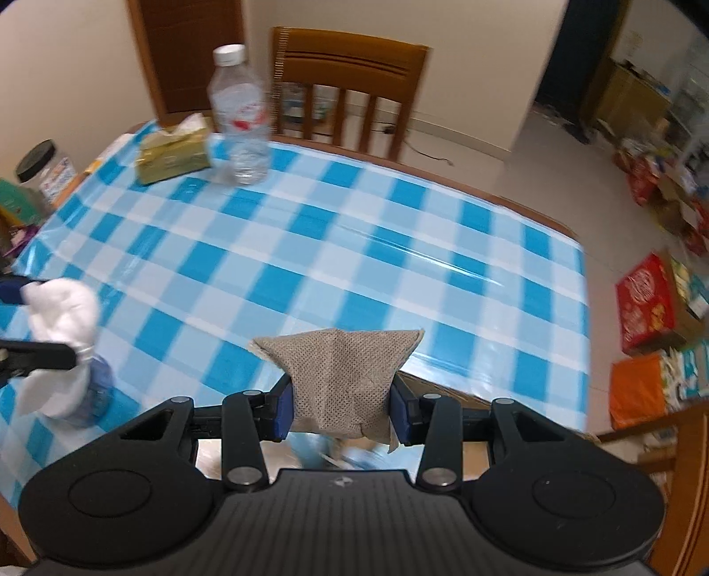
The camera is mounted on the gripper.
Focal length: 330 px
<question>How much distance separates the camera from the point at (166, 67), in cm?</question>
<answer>Around 135 cm.</answer>
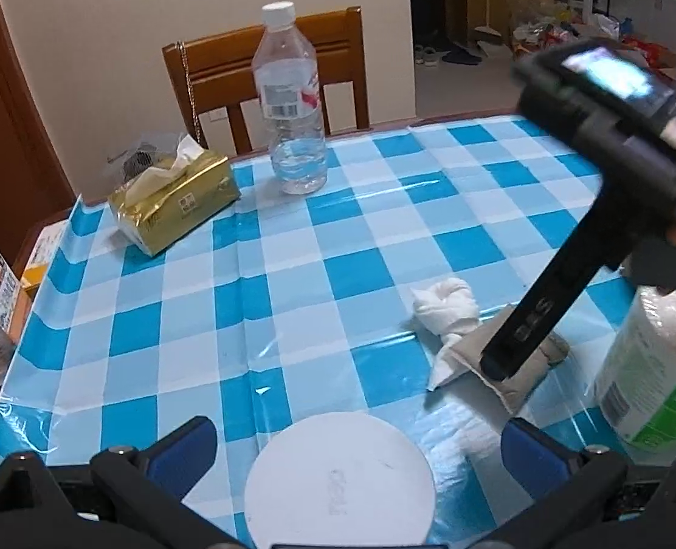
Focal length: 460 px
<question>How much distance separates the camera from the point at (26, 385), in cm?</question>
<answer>Around 33 cm.</answer>
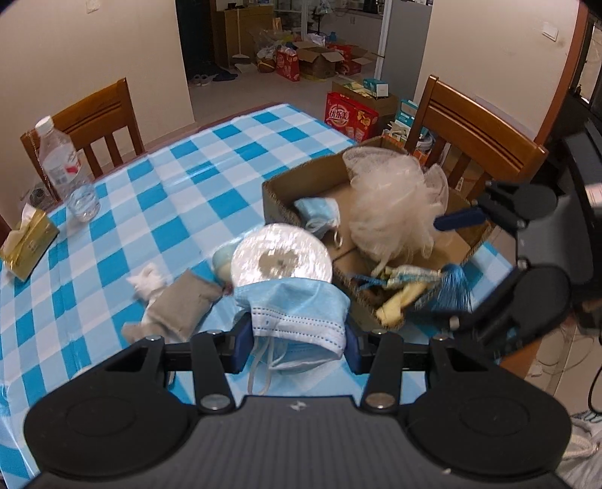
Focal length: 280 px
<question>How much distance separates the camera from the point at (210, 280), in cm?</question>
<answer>Around 36 cm.</answer>
